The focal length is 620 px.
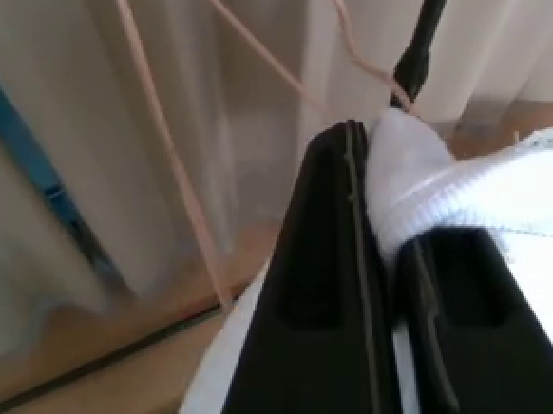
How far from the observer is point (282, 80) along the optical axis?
0.935m

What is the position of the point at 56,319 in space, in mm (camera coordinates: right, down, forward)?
(-457, 233, 1349)

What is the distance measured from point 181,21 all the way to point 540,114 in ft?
3.879

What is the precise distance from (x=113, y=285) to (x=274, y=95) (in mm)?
581

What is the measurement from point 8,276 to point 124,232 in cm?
23.8

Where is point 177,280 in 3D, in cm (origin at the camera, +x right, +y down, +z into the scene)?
(-21.3, 15.7, 139.0)

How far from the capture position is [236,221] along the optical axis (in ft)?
4.529

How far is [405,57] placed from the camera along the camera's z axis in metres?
0.607

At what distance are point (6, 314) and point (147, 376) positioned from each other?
0.963ft

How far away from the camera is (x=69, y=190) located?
0.882 m

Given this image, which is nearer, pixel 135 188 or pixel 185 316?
pixel 135 188

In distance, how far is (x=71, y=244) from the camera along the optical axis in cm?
104.4

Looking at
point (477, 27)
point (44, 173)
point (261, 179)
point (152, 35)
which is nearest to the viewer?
point (152, 35)

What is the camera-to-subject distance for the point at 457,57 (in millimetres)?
1130

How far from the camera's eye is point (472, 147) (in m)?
1.545

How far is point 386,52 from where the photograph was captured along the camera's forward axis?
101.1cm

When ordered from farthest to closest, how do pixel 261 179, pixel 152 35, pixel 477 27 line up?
pixel 261 179 → pixel 477 27 → pixel 152 35

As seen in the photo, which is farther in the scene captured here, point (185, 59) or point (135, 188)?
point (135, 188)

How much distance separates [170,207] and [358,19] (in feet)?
1.657

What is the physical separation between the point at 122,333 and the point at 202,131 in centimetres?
60.3

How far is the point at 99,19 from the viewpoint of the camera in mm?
723

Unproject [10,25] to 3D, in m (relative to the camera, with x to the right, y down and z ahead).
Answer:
(-0.252, -0.173, 0.599)

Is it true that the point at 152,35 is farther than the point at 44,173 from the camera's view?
No
